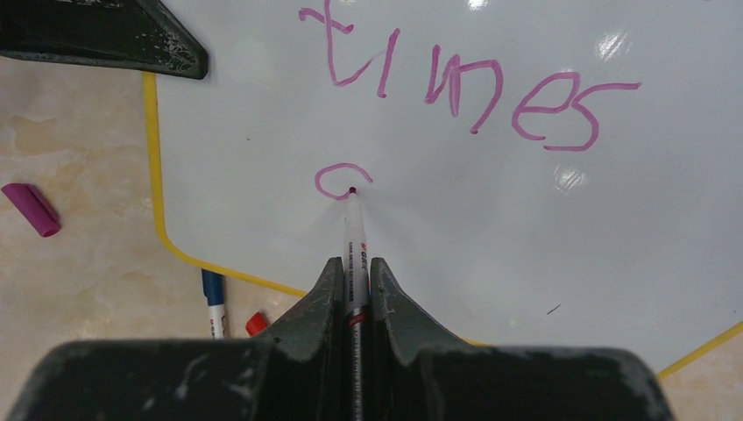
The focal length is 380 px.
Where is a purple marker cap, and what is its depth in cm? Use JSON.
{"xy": [24, 195], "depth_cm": 25.2}
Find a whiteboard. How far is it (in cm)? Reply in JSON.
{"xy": [569, 210], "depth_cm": 18.7}
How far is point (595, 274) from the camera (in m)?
0.209
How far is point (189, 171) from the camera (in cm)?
19.4
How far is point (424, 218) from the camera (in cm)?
19.9
